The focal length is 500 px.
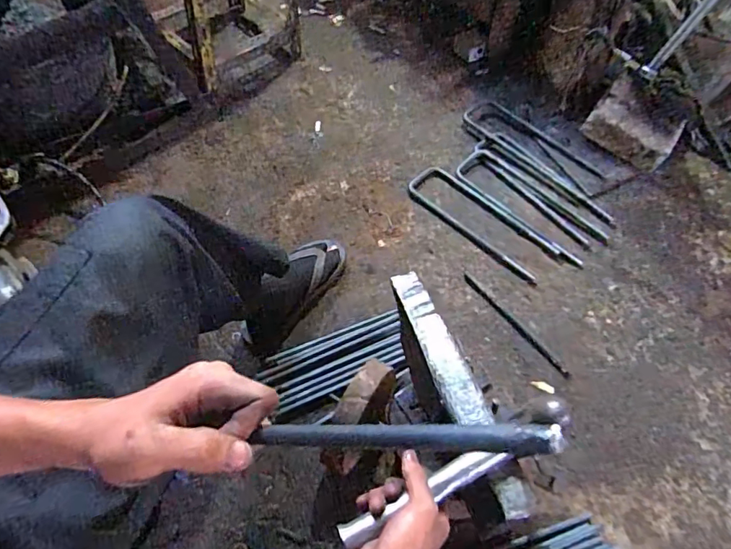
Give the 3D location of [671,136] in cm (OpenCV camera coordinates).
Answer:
(71.7, -32.2, 117.0)

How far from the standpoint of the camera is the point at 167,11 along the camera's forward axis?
55.51 inches

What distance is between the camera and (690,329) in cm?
101.2

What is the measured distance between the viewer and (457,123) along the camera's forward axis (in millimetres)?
1293

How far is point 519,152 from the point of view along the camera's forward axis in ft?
4.04

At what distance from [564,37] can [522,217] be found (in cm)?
45.6

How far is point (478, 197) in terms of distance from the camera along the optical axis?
116.6 cm

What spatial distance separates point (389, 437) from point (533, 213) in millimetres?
1021

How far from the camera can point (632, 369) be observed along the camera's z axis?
967 millimetres

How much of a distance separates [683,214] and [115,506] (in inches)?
48.95

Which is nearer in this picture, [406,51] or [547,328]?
[547,328]

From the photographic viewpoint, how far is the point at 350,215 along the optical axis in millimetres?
1152

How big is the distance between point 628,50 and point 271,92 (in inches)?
35.23

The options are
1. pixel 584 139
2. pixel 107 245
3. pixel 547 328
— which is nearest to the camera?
pixel 107 245

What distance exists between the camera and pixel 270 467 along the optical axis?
0.84 metres

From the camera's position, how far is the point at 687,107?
119.5cm

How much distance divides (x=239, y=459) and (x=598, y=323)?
911 millimetres

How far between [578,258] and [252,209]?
2.406 feet

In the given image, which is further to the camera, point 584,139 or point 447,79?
point 447,79

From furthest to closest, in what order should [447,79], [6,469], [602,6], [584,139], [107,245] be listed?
[447,79], [584,139], [602,6], [107,245], [6,469]

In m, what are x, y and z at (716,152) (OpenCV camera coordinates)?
(0.847, -0.295, 1.206)

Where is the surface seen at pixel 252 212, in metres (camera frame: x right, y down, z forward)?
(-0.255, -0.140, 1.132)

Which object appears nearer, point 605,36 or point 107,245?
point 107,245
